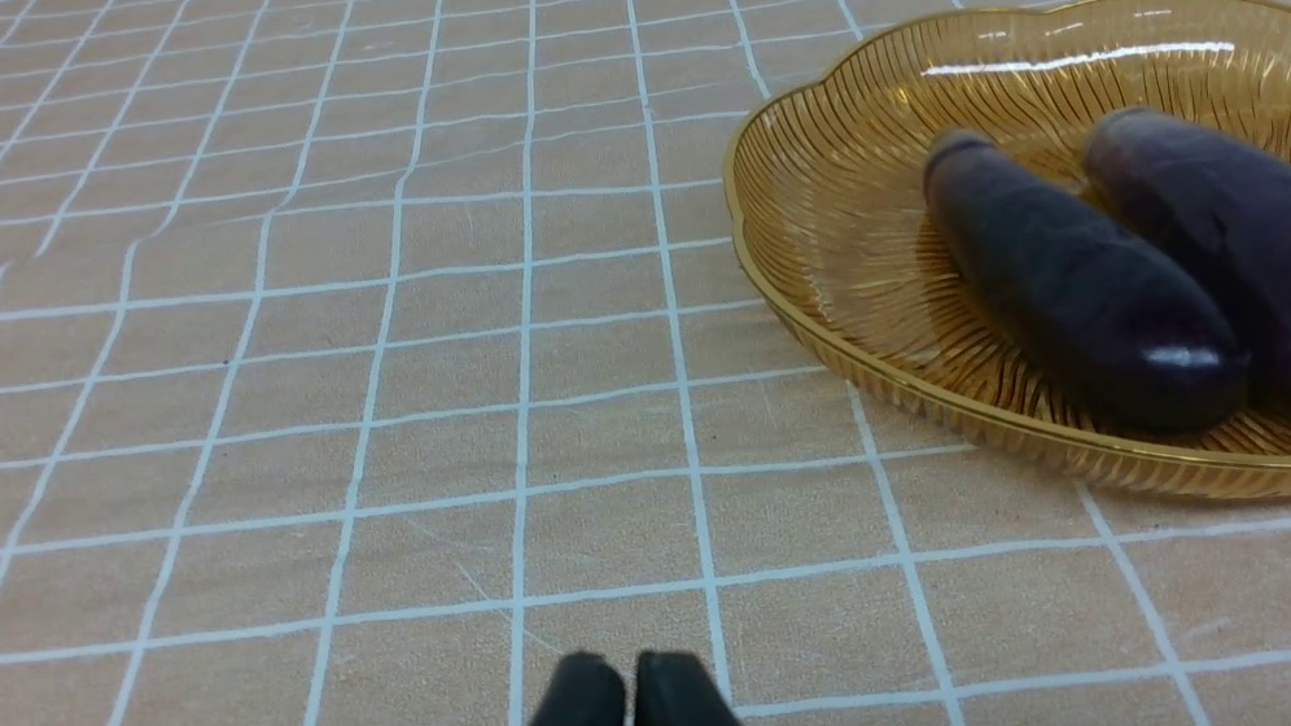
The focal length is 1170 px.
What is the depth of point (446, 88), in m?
0.517
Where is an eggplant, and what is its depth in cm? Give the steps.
Position in the image: (1094, 301)
Opposite edges: (1022, 351), (1125, 229)
Span in the image = sqrt((1125 - 1022)**2 + (351 - 229)**2) = 160 px
Physical span ~ 4.2 cm
Depth = focal length * physical span / span in the image = 1170 * 4.2 / 160 = 30.7 cm
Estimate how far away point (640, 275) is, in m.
0.391
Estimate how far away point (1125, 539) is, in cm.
28.2
